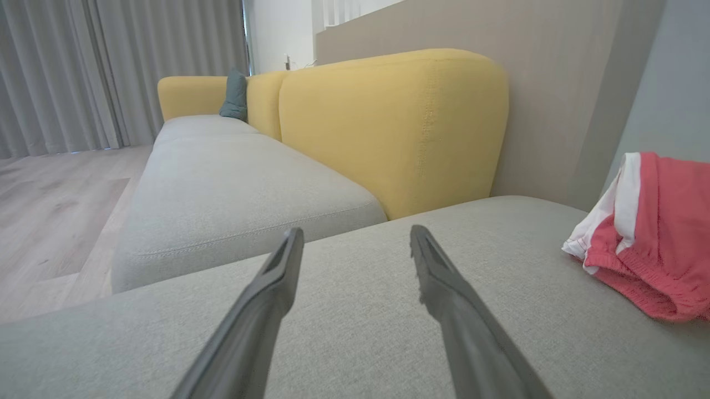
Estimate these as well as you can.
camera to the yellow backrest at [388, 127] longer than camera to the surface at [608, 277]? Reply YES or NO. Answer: YES
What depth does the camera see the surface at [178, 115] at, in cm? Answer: 228.2 centimeters
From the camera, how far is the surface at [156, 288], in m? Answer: 0.313 meters
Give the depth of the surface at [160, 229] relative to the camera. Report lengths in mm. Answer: 481 millimeters
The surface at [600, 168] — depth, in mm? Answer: 660 millimeters
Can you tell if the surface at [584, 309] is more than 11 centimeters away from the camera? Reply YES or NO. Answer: YES
